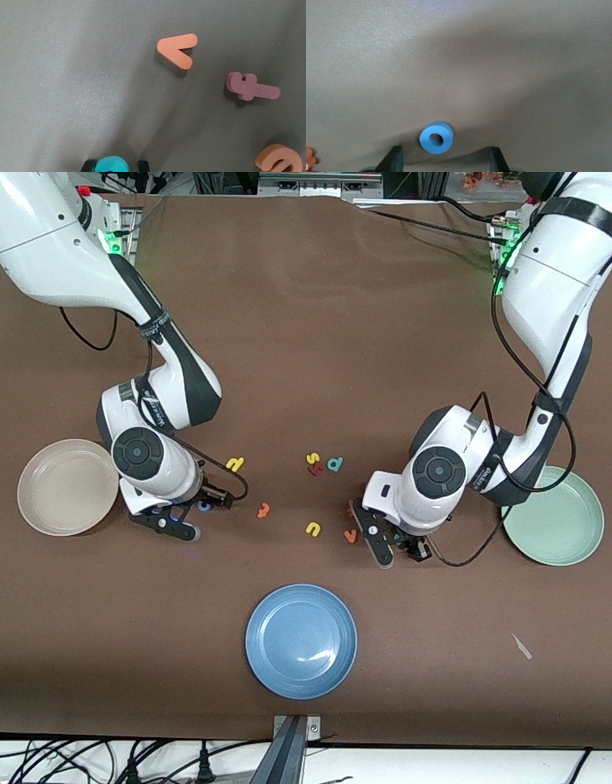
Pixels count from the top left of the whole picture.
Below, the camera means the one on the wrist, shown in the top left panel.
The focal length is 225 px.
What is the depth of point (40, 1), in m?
0.149
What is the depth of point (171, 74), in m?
0.151
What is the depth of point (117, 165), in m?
0.150
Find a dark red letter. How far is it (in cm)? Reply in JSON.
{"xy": [251, 86], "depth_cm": 14.4}
